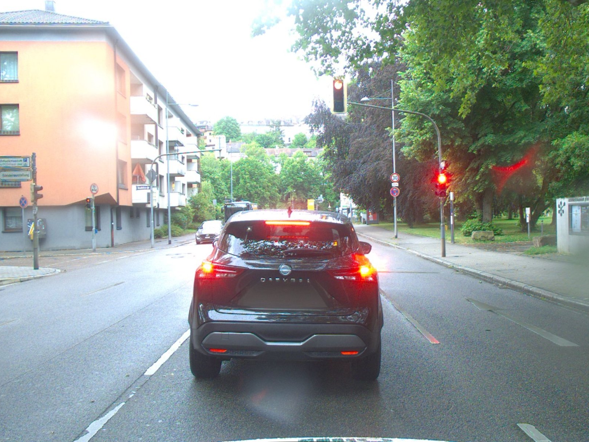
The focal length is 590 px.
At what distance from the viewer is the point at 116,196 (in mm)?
35144

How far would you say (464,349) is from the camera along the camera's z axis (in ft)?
23.3

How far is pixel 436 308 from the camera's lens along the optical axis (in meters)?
10.3

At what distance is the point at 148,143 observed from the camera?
146 ft

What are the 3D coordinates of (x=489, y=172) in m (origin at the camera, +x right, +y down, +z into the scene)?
(10.89, -2.60, 32.81)

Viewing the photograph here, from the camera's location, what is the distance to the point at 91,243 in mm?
34456

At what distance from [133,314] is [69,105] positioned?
26.8 meters

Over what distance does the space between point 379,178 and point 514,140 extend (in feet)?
73.1

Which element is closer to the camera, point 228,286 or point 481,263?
point 228,286

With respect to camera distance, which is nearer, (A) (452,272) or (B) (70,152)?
(A) (452,272)

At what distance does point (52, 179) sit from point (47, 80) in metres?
5.28

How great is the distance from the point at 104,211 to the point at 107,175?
239 centimetres

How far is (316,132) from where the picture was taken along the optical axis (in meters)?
64.6

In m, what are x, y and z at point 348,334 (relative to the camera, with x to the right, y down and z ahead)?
(0.46, 0.91, 4.99)

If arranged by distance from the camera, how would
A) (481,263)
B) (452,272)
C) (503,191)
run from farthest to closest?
(503,191), (481,263), (452,272)

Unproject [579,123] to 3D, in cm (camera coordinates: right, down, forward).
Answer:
(1455, -476, 2988)

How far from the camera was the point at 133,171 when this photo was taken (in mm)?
39350

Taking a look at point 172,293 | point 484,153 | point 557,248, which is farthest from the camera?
point 484,153

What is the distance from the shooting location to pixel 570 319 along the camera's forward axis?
366 inches

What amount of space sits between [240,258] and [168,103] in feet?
168

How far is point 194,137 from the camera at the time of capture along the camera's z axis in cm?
6786

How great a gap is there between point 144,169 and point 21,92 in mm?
11473

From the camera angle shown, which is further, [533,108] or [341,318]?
[533,108]
